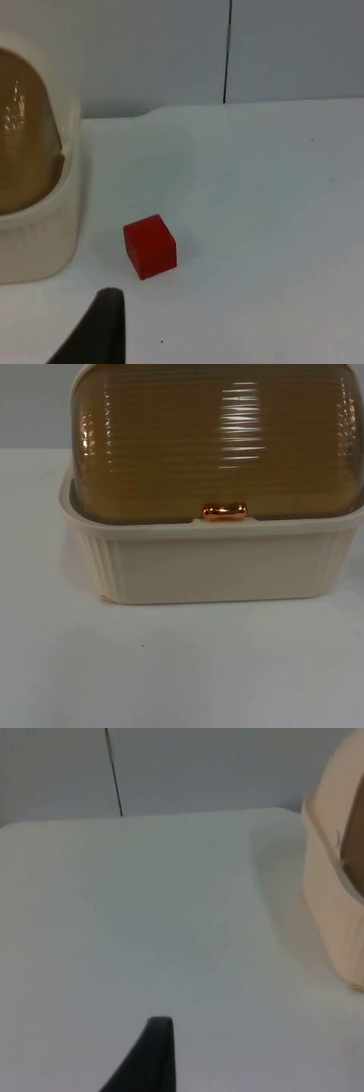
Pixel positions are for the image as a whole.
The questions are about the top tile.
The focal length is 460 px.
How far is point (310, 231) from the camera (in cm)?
59.6
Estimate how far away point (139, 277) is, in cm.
55.7
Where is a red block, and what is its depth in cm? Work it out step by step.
Location: (149, 245)
Opposite edges: (140, 220), (161, 273)
Apparent size = sqrt((161 - 140)^2 + (273 - 220)^2) = 57 px
Physical size: about 6.9 cm
Depth = focal length * physical size / apparent size = 460 * 6.9 / 57 = 55.7 cm
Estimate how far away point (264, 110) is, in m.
0.794
